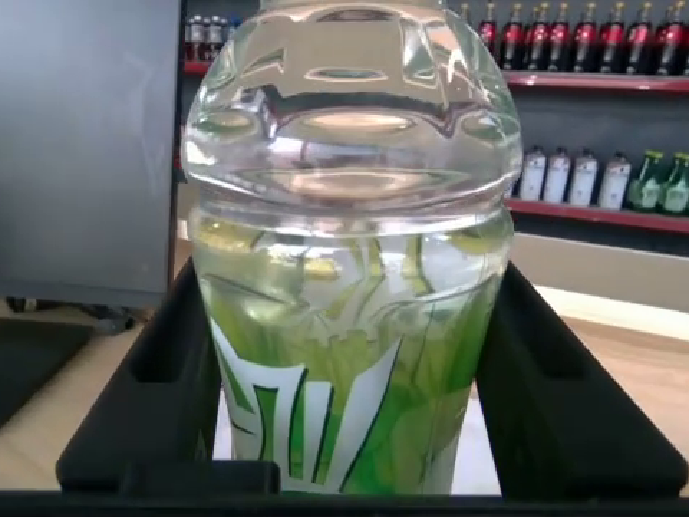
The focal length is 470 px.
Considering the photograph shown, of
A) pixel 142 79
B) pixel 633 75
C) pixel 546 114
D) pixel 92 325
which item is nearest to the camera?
pixel 142 79

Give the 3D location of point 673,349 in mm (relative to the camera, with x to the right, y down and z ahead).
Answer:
(286, 80, 431)

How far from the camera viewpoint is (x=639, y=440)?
0.238 ft

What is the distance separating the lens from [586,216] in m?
1.572

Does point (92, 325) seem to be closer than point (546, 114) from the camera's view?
Yes

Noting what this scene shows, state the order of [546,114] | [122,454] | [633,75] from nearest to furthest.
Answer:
[122,454], [633,75], [546,114]

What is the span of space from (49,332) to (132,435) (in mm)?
565

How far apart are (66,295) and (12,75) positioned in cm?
20.4

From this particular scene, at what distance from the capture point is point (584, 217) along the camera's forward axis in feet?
5.166

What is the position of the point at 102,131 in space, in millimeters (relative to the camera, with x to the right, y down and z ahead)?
(-218, -115, 408)

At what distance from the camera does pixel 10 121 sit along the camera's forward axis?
40.6cm

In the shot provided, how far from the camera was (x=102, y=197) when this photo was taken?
413mm

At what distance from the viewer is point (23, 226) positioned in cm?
41.8

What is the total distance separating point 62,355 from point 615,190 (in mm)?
1608

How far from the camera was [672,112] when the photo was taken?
1569 millimetres

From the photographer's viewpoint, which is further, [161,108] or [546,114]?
[546,114]

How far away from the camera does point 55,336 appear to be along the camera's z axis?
52.4cm

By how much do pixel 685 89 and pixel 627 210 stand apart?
36.6cm

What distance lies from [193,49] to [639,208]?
1.557m

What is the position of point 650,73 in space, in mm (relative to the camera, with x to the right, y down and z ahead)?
(892, -540, 1438)

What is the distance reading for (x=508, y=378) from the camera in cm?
9.1

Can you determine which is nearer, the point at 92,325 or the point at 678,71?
the point at 92,325

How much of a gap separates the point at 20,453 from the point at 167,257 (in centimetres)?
20.7
